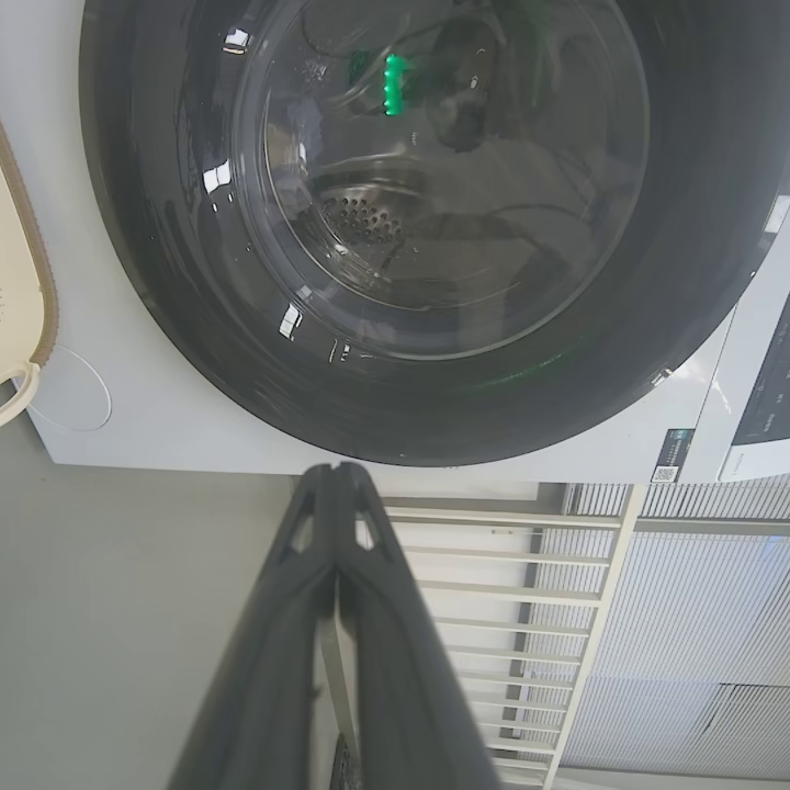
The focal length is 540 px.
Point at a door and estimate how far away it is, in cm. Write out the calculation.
Pixel: (175, 275)
Endpoints: (110, 233), (764, 233)
Span in the image = 764 − 110 = 654 px
Actual span ≈ 44.6 cm
Distance from the camera = focal length × actual span / span in the image = 540 × 44.6 / 654 = 36.8 cm
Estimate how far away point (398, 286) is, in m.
0.45
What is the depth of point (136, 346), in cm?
49.6
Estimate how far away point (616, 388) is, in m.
0.41
